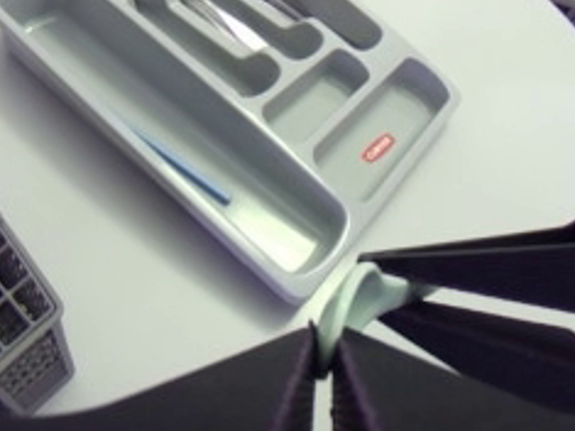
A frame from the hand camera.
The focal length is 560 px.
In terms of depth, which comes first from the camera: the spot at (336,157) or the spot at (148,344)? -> Going with the spot at (148,344).
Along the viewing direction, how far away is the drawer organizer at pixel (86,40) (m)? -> Roughly 0.459 m from the viewpoint.
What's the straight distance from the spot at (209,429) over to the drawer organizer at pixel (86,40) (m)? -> Straight line: 0.477 m.
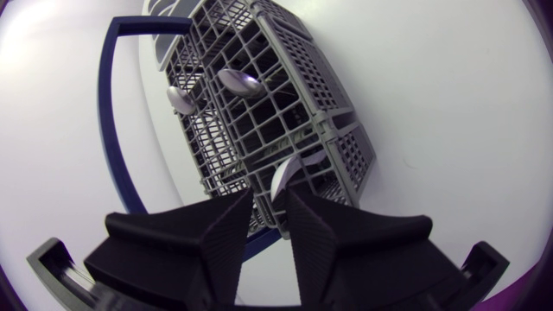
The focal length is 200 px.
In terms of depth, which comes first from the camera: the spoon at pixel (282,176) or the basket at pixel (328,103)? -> Going with the spoon.
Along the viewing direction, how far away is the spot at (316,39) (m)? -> Roughly 0.214 m from the viewpoint.
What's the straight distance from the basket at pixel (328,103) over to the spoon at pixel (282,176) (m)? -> Straight line: 0.076 m.
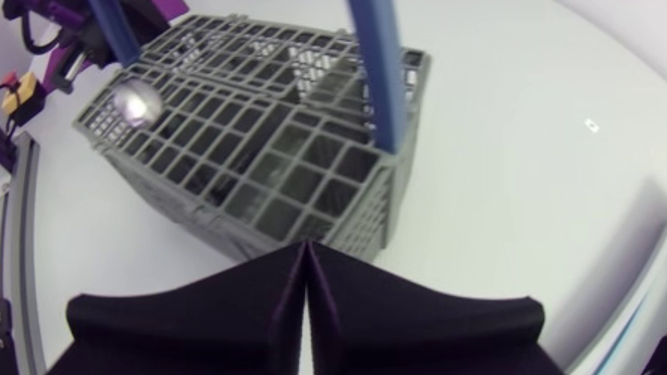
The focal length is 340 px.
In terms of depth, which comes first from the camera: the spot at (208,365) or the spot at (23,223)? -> Going with the spot at (208,365).
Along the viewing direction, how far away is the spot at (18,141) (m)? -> Roughly 0.324 m from the viewpoint.
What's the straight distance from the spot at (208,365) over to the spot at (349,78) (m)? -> Straight line: 0.171 m.
